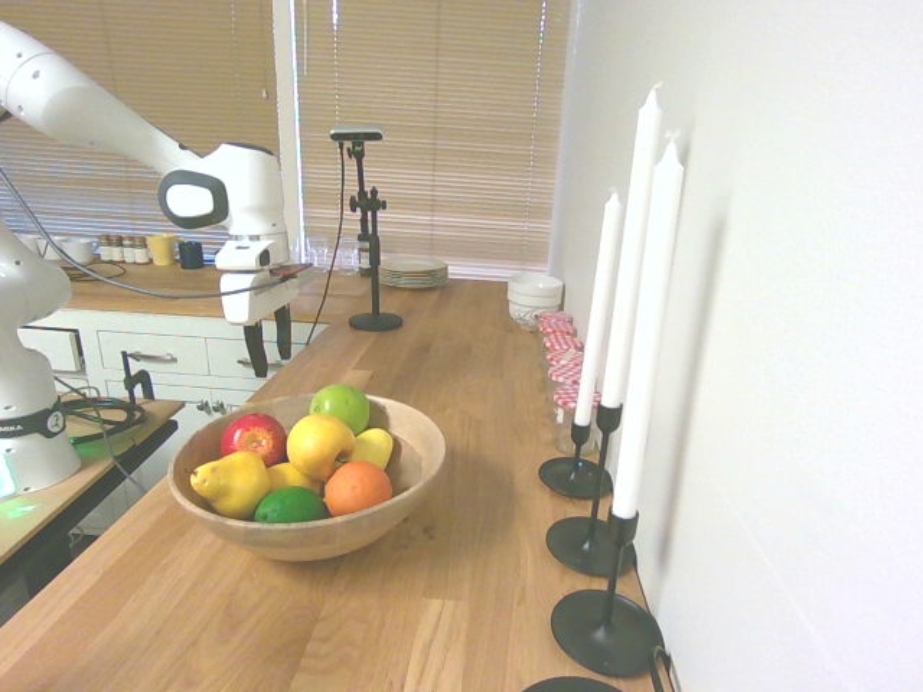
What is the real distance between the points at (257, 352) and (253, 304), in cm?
8.9
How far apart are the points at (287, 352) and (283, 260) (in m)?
0.180
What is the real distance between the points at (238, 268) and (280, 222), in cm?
10.7
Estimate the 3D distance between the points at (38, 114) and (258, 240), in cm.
34.0
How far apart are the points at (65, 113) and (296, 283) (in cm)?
40.0
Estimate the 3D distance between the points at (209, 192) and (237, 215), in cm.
4.8
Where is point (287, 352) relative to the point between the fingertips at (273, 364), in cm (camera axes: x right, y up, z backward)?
1.4, 1.9, -3.5
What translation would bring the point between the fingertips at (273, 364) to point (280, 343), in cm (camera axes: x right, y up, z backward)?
0.2, 3.4, -3.1
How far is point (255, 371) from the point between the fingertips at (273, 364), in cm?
4.8
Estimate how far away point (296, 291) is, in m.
0.994
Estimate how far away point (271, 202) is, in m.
0.845
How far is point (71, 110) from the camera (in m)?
0.799
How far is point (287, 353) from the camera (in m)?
0.986
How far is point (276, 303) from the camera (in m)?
0.914
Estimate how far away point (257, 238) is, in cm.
84.6
